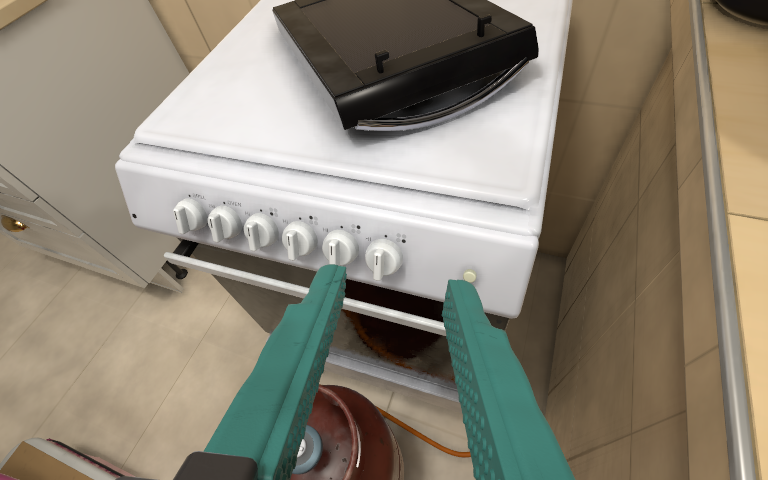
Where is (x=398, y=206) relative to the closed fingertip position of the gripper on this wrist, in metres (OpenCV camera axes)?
(0.011, -0.058, 0.262)

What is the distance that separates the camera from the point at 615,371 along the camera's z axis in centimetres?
62.0

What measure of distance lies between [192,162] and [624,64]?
2.664 feet

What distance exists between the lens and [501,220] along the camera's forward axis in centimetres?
40.2

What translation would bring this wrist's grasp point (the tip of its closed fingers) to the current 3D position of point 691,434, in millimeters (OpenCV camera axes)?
(225, 124, 129)

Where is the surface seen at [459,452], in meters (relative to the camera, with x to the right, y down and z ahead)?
(0.197, 0.555, 1.034)

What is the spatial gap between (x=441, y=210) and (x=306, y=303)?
30.7 centimetres

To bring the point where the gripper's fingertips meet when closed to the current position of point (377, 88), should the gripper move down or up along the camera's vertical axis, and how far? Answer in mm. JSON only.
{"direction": "up", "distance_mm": 190}

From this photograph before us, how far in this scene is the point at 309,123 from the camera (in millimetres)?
514

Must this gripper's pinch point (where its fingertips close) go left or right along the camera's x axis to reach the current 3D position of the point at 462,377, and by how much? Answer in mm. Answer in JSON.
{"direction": "right", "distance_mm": 19}

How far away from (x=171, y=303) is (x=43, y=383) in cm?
44.4

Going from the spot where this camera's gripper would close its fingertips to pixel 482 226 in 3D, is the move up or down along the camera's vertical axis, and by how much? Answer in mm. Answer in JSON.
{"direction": "up", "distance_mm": 35}

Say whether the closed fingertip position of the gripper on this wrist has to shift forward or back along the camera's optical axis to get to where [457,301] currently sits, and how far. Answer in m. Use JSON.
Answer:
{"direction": "back", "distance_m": 0.023}

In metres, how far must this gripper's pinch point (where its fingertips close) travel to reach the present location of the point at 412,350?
0.613

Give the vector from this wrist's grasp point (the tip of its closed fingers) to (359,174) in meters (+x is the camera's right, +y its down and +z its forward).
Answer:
(-0.032, -0.096, 0.283)

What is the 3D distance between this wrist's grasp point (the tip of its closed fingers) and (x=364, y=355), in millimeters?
757

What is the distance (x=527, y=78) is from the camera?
1.692 ft

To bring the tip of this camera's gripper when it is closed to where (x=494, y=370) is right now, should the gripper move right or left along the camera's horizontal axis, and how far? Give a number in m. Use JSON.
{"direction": "right", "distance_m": 0.025}

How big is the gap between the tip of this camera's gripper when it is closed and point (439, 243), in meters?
0.261

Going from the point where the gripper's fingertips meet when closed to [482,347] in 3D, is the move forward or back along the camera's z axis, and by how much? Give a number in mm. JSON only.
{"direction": "back", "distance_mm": 51}
